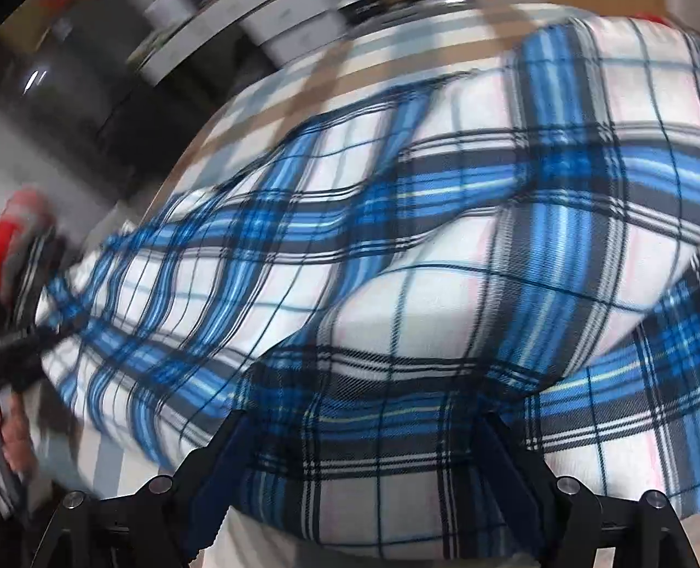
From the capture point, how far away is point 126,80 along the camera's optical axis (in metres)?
1.189

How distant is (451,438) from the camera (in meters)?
0.100

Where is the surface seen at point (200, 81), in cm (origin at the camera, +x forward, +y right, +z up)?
(140.8, -77.6, 107.1)

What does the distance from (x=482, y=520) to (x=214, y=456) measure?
0.287 feet

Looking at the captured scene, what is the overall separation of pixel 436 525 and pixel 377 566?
0.041 meters

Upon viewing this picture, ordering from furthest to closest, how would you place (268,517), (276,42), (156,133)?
(156,133) → (276,42) → (268,517)

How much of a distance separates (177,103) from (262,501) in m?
1.892

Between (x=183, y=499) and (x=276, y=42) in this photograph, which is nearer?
(x=183, y=499)

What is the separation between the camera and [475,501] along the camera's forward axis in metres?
0.089

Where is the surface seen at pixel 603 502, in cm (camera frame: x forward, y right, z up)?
(5.3, 6.3, -5.2)

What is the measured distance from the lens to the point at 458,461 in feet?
0.318

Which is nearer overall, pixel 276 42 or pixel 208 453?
pixel 208 453

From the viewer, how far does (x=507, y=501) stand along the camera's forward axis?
0.224ft

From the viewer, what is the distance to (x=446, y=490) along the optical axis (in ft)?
0.307

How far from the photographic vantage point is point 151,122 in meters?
1.436

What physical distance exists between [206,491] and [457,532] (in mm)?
82

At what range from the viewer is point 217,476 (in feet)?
0.245

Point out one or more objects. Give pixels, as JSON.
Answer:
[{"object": "garment", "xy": [410, 219]}]
